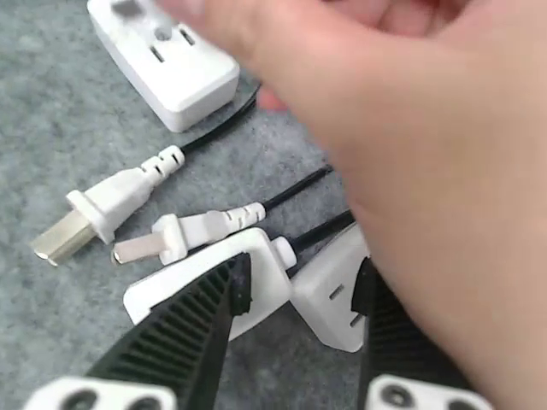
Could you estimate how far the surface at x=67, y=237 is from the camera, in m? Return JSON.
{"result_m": 0.111}
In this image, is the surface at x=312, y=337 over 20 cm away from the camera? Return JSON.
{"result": false}
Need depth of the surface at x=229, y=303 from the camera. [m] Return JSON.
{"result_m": 0.109}
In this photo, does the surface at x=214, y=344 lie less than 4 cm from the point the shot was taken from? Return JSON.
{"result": false}
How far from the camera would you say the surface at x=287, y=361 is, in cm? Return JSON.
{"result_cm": 14.4}
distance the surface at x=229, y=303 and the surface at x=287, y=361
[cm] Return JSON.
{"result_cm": 4.9}
